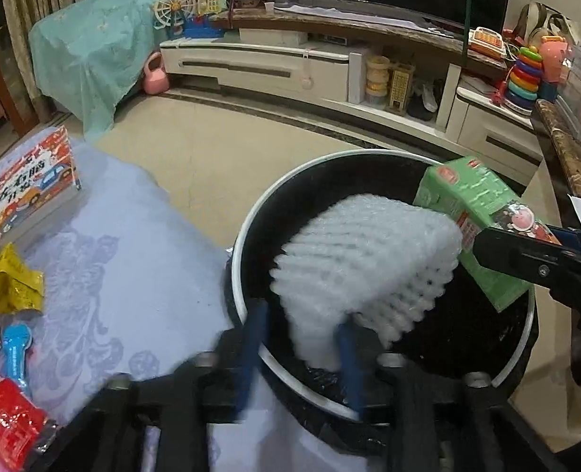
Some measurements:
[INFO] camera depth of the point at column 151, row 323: 16.4 centimeters
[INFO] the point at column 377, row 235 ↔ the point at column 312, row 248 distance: 3.2 centimeters
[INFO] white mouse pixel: white mouse not found
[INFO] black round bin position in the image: column 263, row 214
